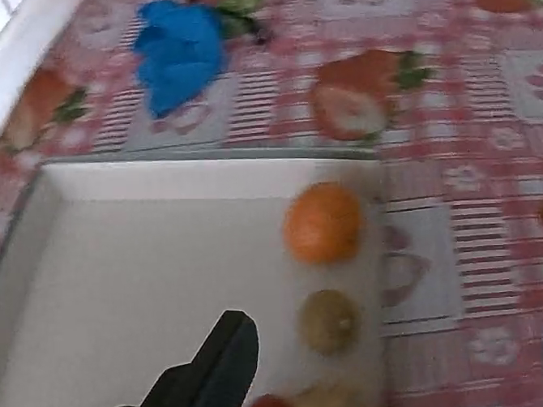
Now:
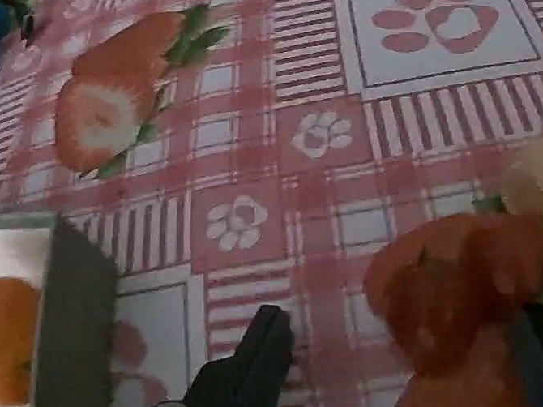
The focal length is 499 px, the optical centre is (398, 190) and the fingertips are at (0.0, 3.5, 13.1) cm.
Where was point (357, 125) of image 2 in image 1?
[524, 137]
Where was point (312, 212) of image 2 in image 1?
[506, 177]
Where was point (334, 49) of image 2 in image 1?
[505, 93]
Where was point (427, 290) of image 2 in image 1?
out of view
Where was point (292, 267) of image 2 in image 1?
[498, 202]
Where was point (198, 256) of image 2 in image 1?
[441, 193]
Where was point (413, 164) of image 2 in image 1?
out of view
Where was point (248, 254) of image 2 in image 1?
[472, 194]
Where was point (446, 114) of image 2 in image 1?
out of view
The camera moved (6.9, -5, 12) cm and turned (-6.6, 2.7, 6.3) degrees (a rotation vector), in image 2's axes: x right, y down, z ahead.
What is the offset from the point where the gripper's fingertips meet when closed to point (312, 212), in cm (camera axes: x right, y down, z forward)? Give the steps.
Same point in image 1: (506, 177)
Lens distortion: small
With the camera's turn undone = (506, 177) rotated by (6.6, -2.7, -6.3) degrees = (477, 109)
Disparity in x = 477 - 312 = 165 px
Pixels from centre = 477 - 398 = 79 px
Depth = (focal length · move right - pixels from centre · move ahead) / disparity = (499 · 6.9 - 79 · 12) / 165 = (3443.1 - 948) / 165 = 2495.1 / 165 = 15.1 cm
Right of the camera = (x - centre x) · depth / focal length = (312 - 398) · 15.1 / 499 = -2.6 cm
Down from the camera = (y - centre y) · depth / focal length = (212 - 190) · 15.1 / 499 = 0.7 cm
Offset = (right, down, depth) - fingertips = (-2.6, 0.7, 15.1) - (0.0, 3.5, 13.1) = (-2.6, -2.8, 2.0) cm
Between the fingers? no
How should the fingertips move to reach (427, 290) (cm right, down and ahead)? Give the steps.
Same point in image 1: out of view, so can't triangulate
Depth by eye ≈ 11.1 cm
Right of the camera = (x - centre x) · depth / focal length = (427 - 398) · 11.1 / 499 = 0.6 cm
Down from the camera = (y - centre y) · depth / focal length = (290 - 190) · 11.1 / 499 = 2.2 cm
Offset = (right, down, depth) - fingertips = (0.6, 2.2, 11.1) - (0.0, 3.5, 13.1) = (0.6, -1.3, -2.0) cm
Between the fingers? maybe
